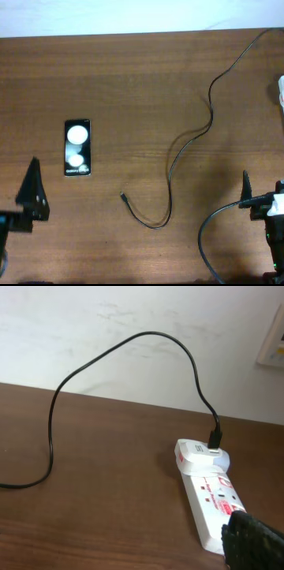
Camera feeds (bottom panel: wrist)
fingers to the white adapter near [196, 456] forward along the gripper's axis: 9 inches.
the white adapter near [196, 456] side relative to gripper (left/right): Right.
